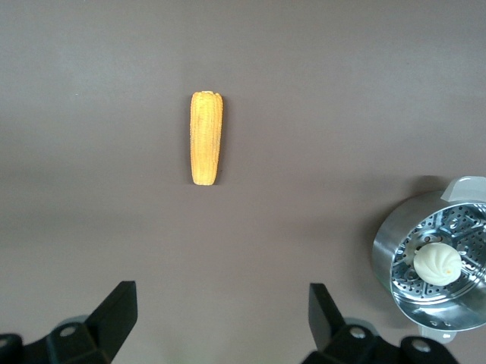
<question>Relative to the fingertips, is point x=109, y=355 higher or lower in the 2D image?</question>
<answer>lower</answer>
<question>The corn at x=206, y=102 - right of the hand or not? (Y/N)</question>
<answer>N</answer>
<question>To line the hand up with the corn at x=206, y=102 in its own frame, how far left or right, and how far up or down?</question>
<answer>left 0.046 m, up 0.150 m</answer>
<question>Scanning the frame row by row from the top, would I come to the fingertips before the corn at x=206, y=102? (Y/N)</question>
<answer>N</answer>
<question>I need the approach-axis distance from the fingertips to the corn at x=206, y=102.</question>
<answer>~0.316 m</answer>
